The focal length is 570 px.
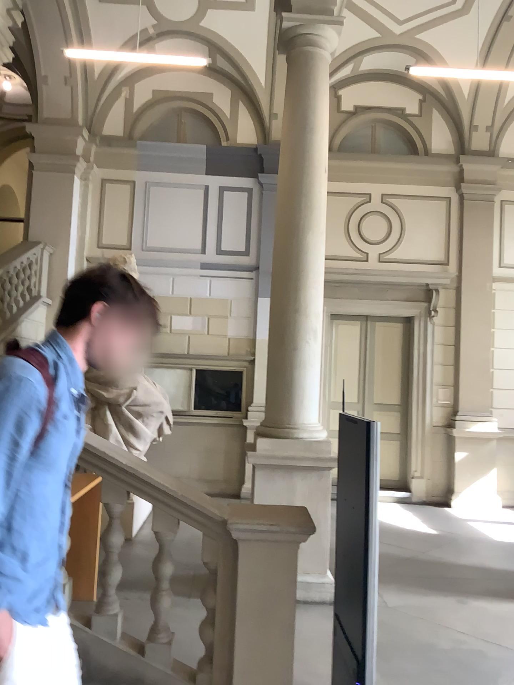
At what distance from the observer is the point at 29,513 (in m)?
1.34

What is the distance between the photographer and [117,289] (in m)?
1.47

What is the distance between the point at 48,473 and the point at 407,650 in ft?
12.6

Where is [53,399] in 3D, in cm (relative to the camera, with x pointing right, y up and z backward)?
(-48, -15, -136)

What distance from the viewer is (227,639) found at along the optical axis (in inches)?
112

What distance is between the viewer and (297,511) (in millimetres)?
2969

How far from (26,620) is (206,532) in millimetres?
1586

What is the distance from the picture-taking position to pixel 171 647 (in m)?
4.14

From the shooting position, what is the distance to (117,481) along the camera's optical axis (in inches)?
115

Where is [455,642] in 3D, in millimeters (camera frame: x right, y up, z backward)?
(1512, -2333, -4336)

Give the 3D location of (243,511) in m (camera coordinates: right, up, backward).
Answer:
(-0.06, -0.91, -2.96)

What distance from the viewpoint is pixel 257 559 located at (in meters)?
2.84

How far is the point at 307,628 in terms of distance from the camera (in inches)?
170

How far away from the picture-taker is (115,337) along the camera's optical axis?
148cm
